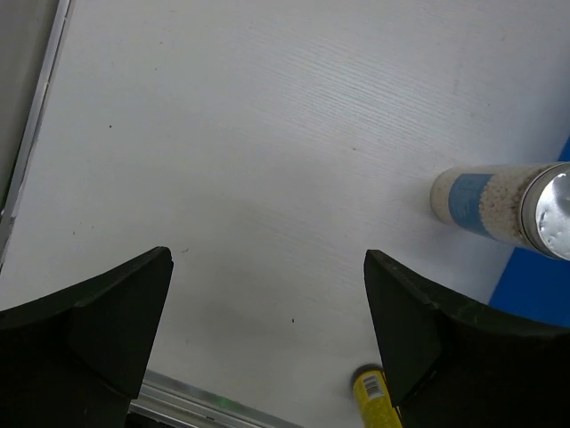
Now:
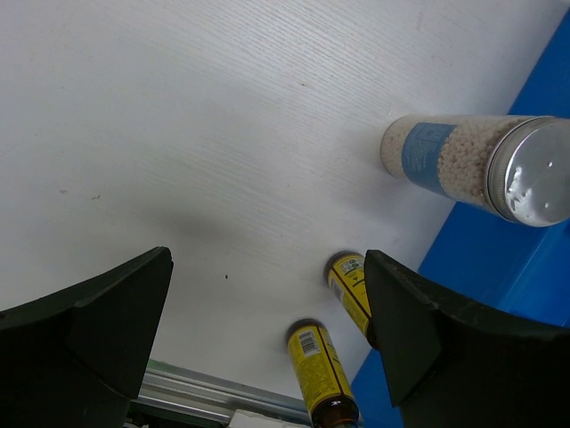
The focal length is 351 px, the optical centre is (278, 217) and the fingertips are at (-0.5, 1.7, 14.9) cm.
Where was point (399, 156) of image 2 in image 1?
[446, 205]
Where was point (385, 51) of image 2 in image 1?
[426, 114]
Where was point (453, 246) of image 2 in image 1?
[515, 290]
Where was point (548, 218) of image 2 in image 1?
out of view
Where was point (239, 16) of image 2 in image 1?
[297, 100]
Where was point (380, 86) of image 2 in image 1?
[424, 144]
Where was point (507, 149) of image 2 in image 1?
[535, 193]
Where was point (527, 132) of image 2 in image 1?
[551, 177]
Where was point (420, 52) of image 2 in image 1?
[460, 112]
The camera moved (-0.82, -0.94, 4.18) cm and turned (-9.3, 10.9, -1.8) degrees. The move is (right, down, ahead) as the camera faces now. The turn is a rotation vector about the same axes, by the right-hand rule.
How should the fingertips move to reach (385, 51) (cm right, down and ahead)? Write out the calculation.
Match in image 1: (426, 114)
Lens distortion: small
Without the rotation = (426, 114) rotated by (9.3, -10.9, 1.8) degrees = (363, 61)
Parallax in x = 363 - 385 = -22 px
Pixels from centre = 363 - 278 = 85 px
Depth = (focal length * move right - pixels from centre * move ahead) / parallax = (351 * (-0.82) - 85 * 4.18) / (-22) = (-287.82 - 355.3) / (-22) = -643.12 / (-22) = 29.2 cm
Right of the camera ≈ 9.0 cm
Down from the camera ≈ -14.0 cm
From the fingertips = (right, down, depth) - fingertips = (9.0, -14.0, 29.2) - (-0.5, 1.7, 14.9) = (9.5, -15.7, 14.3) cm
If I closed now, would that point be between the fingertips? no
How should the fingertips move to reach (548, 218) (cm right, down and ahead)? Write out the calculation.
Match in image 1: out of view, so can't triangulate
Estimated depth ≈ 18.5 cm
Right of the camera ≈ 14.4 cm
Down from the camera ≈ 0.1 cm
From the fingertips = (right, down, depth) - fingertips = (14.4, 0.1, 18.5) - (-0.5, 1.7, 14.9) = (14.9, -1.6, 3.6) cm
If I closed now, would that point be between the fingertips? no
